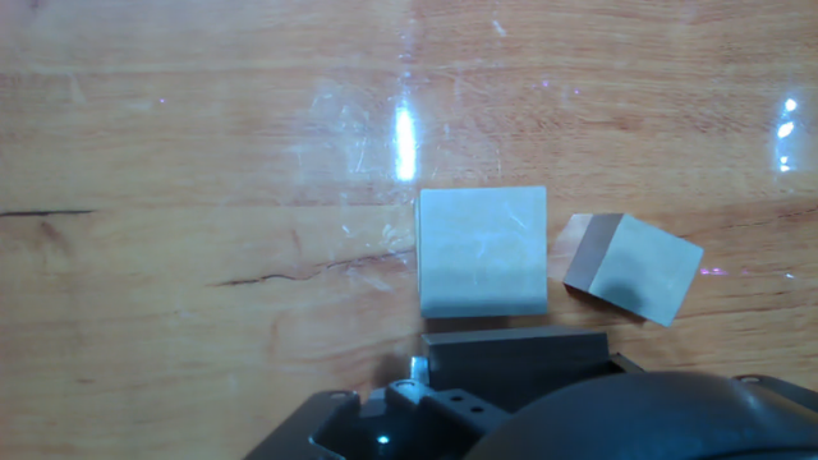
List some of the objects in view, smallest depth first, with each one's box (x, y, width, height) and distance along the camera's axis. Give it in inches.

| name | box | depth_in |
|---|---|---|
| white cube | [415, 187, 132, 131] | 10.3 |
| white cube | [551, 213, 152, 114] | 14.9 |

